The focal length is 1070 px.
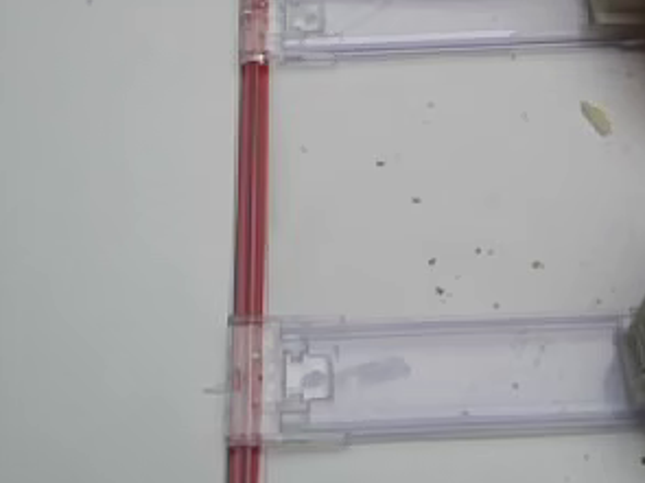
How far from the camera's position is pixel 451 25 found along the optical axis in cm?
39.7

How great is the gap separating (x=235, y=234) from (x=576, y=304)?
0.114m

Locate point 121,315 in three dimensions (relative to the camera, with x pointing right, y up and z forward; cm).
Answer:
(-6.5, -2.3, 35.5)

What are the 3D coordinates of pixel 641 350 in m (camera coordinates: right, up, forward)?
(0.093, -0.031, 0.321)

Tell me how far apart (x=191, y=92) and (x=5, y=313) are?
0.285m

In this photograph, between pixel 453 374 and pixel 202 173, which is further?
pixel 202 173

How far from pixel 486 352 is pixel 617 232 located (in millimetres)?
62

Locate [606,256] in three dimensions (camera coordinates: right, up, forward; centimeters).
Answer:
(9.3, -0.5, 35.5)

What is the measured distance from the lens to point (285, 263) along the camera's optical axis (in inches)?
14.15

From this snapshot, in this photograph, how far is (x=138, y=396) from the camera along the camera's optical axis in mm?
343

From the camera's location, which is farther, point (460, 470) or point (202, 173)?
point (202, 173)

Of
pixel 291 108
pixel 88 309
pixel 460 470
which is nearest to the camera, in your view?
pixel 460 470

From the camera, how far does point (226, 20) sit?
0.403 meters

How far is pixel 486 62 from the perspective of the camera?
0.389m

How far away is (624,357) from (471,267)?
0.178ft

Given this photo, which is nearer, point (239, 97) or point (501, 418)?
point (501, 418)

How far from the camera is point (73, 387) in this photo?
1.133 feet

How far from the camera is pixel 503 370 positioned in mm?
340

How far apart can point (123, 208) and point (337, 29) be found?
104 mm

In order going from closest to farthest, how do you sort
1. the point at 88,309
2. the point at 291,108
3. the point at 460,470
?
1. the point at 460,470
2. the point at 88,309
3. the point at 291,108

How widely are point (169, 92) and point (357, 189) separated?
80mm

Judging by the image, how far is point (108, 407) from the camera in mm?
342

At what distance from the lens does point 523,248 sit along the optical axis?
14.07 inches
